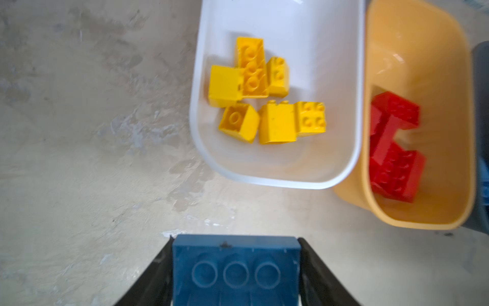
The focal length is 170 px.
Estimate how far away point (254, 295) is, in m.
0.075
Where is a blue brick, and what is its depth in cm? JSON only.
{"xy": [228, 270], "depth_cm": 7.6}
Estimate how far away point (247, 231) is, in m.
0.198
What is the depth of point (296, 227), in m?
0.212
